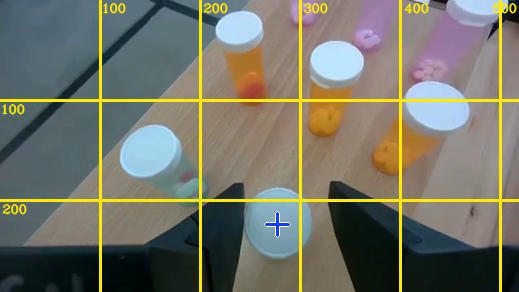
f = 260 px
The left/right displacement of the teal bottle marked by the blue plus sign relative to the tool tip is 0.4 centimetres left.
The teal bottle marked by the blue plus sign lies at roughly 9.9 centimetres from the camera.
